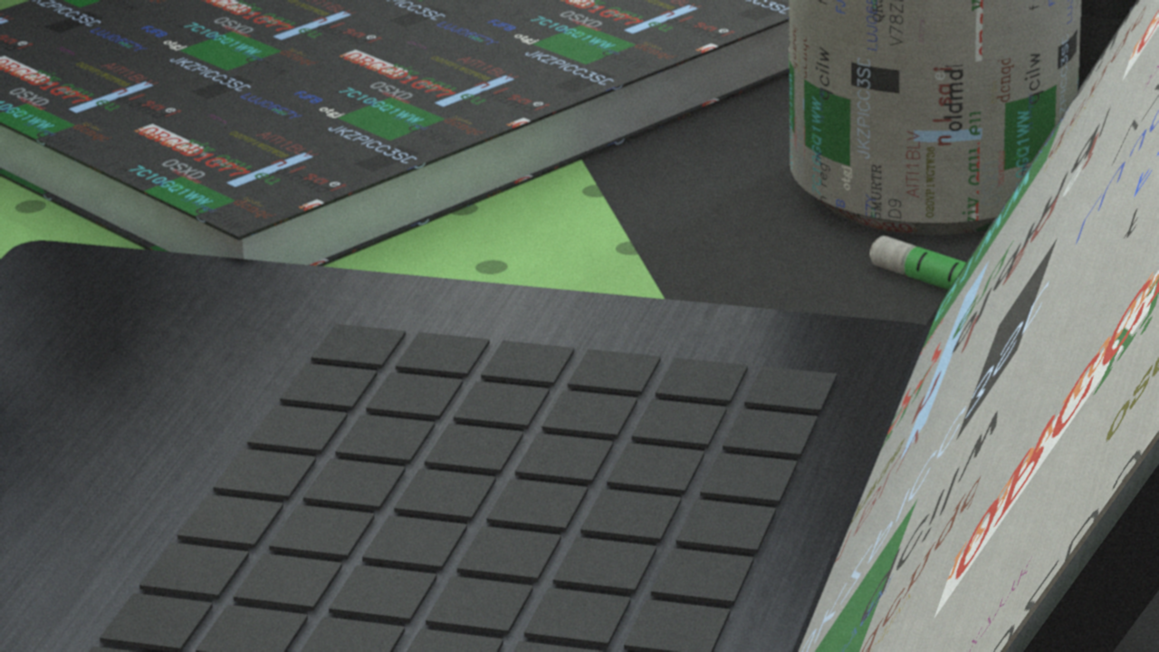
Q: Answer this for the image: the surface at (x=653, y=58) closer to the camera than the surface at (x=425, y=562)? Yes or no?
A: No.
Q: Camera distance of the surface at (x=62, y=349)? Tell me briefly.
A: Roughly 720 mm from the viewpoint.
Q: Relative to the camera, is the surface at (x=352, y=542) farther off than the surface at (x=397, y=200)? Yes or no?
A: No.
Q: In this photo, does the surface at (x=965, y=566) lie less than 200 mm from the point the shot was taken from? Yes or no?
A: No.
Q: Report the depth value at the surface at (x=962, y=311). Answer in a sentence.
A: I'd say 649 mm.
